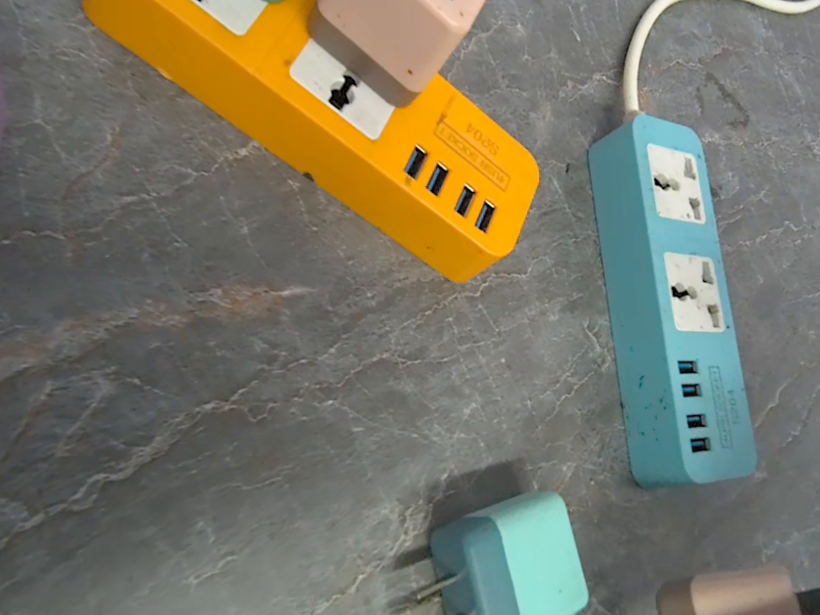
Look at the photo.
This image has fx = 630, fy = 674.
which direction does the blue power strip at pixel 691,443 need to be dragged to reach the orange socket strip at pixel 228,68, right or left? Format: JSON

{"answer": "left"}

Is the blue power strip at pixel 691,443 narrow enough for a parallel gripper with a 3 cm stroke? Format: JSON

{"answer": false}

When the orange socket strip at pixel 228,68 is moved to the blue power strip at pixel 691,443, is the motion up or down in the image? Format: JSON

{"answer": "down"}

